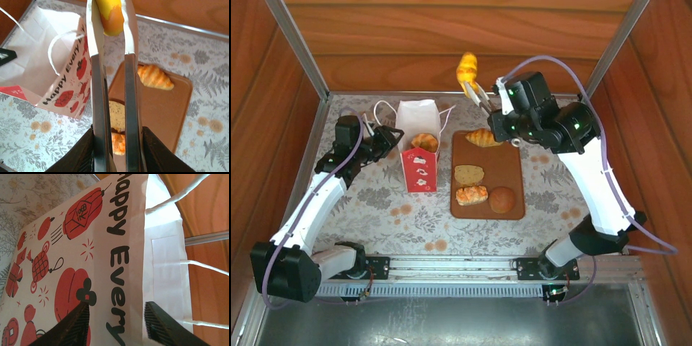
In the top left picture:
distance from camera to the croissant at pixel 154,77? 456mm
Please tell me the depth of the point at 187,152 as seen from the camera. 422mm
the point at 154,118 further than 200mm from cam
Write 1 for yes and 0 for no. 1
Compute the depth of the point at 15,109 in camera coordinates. 520mm
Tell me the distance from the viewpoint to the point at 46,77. 401mm
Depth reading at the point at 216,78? 485mm
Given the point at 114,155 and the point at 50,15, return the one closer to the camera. The point at 50,15
